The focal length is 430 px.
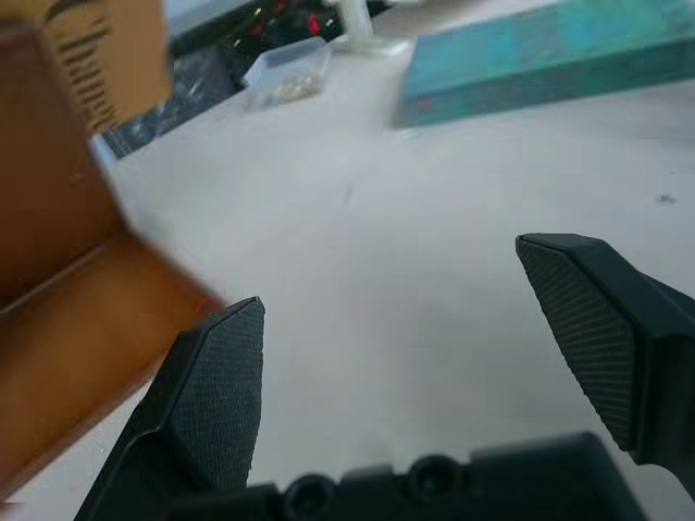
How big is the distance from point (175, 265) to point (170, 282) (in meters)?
0.019

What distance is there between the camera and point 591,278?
0.072 m

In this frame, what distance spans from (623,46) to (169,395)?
0.396 m

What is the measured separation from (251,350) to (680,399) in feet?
0.261

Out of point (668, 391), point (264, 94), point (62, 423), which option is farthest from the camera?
point (264, 94)

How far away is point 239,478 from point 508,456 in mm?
51

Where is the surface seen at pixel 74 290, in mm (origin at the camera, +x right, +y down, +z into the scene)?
(-220, 25, 342)

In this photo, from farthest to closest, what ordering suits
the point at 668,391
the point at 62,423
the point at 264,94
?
the point at 264,94 → the point at 62,423 → the point at 668,391

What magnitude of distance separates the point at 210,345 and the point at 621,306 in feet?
0.229

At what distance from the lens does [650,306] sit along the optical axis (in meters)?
0.064

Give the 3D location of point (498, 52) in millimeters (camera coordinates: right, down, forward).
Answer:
(138, -190, 388)

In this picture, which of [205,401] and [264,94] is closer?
[205,401]

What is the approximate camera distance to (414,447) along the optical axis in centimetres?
17.3

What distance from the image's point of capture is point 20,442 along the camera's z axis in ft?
0.792

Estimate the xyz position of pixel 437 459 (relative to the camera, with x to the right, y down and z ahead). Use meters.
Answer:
(0.011, 0.025, 0.053)

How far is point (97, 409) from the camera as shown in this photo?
0.250 meters

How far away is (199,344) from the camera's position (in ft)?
0.256

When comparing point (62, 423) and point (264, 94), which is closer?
point (62, 423)

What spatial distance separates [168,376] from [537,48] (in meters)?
0.411

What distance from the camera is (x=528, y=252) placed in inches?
4.06

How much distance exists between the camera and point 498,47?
15.56 inches

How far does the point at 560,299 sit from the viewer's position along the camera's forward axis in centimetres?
8.5
